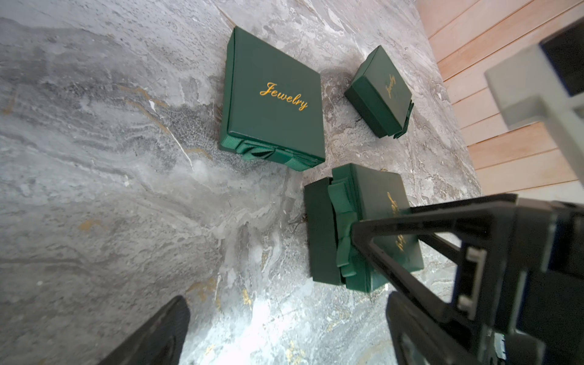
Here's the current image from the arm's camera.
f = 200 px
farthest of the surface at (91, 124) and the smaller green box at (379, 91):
smaller green box at (379, 91)
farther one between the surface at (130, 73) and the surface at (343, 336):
surface at (343, 336)
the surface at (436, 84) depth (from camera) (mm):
495
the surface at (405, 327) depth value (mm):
80
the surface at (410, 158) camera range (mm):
334
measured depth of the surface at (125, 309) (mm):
110
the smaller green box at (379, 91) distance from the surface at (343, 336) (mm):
251
